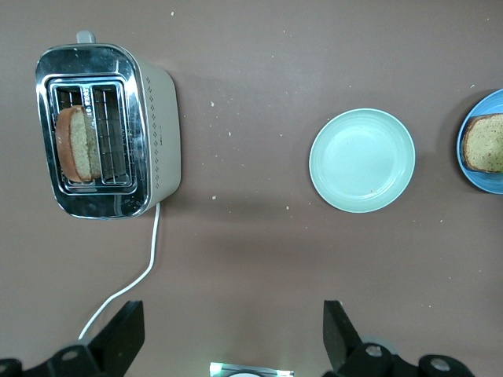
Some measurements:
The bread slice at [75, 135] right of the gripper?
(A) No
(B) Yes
A
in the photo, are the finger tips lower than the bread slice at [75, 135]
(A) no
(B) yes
B
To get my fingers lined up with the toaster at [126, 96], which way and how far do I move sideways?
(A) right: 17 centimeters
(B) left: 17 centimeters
B
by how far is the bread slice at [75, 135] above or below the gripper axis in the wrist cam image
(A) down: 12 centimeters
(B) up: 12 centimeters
B
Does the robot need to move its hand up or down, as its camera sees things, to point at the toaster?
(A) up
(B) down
A
